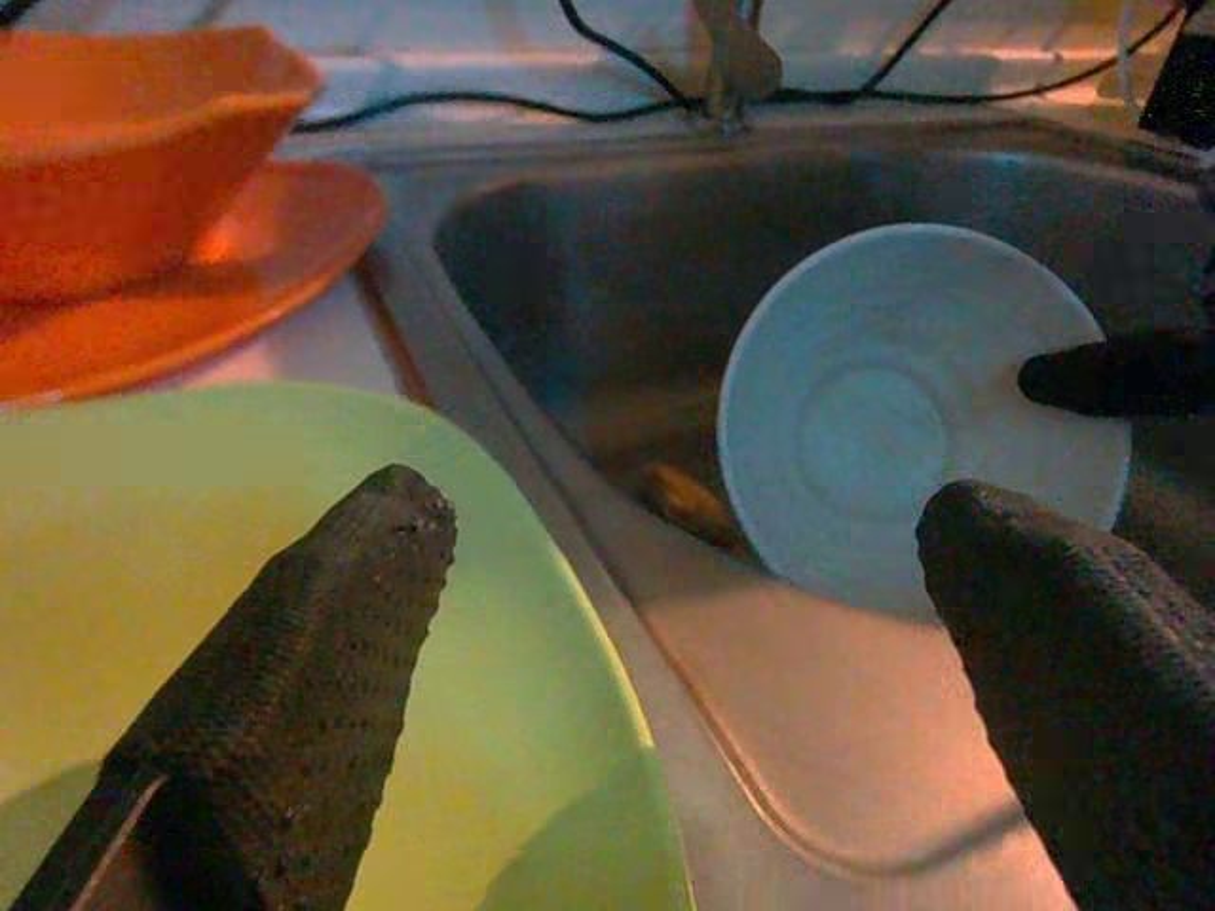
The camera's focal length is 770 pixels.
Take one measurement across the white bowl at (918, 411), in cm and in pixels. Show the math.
Actual size ≈ 15.2 cm
Opposite edges: (734, 506), (1094, 322)
Size in the image = √((1094 − 734)² + (506 − 322)²) = 404 px
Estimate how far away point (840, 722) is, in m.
0.143
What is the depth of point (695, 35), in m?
0.485
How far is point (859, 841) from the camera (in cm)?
12.4
